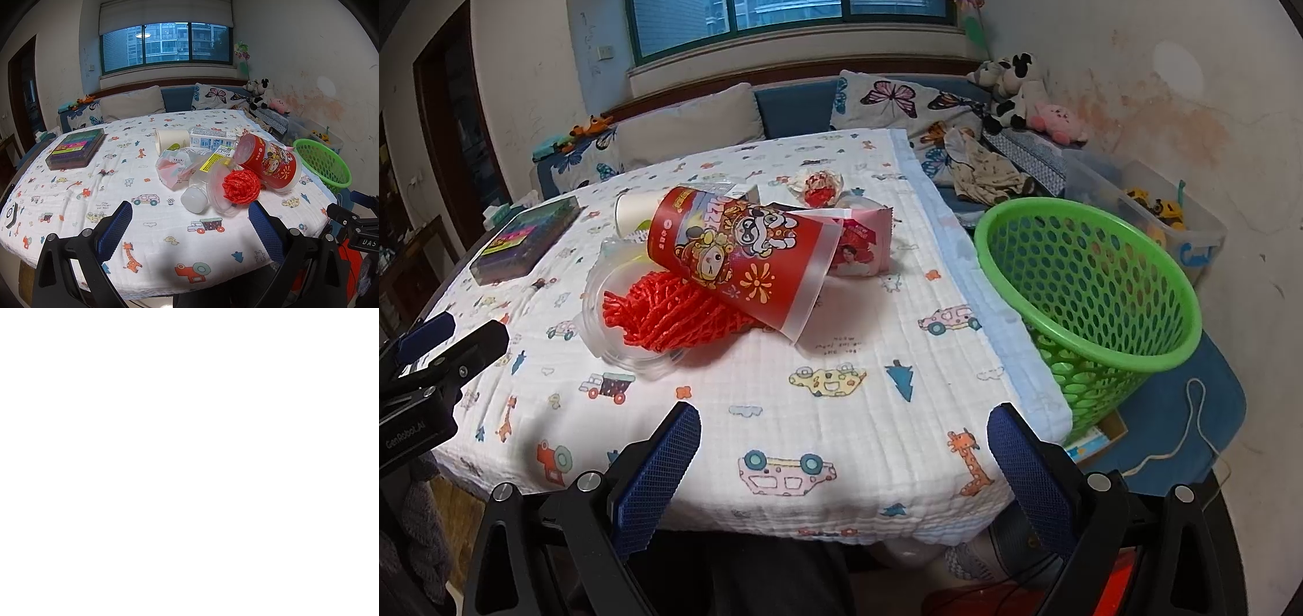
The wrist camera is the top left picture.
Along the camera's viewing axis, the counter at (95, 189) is 11.0 in out.
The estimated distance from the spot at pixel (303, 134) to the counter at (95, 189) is 44.1 in.
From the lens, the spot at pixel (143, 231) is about 8.1 in away.
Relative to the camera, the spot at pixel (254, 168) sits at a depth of 8.5 in.
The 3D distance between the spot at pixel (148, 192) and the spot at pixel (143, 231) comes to 3.5 in.
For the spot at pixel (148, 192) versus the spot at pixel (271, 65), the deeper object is the spot at pixel (271, 65).
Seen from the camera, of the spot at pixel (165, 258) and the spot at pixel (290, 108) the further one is the spot at pixel (290, 108).
